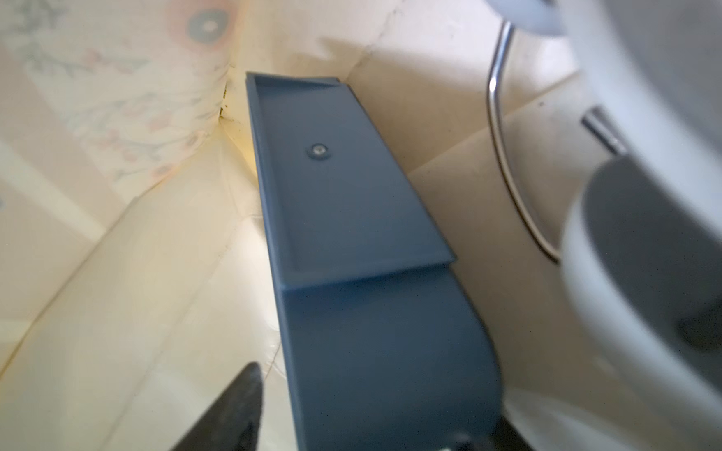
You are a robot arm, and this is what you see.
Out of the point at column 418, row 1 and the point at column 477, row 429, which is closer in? point at column 477, row 429
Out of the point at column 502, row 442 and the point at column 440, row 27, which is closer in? point at column 502, row 442
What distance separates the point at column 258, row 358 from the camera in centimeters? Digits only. 33.7
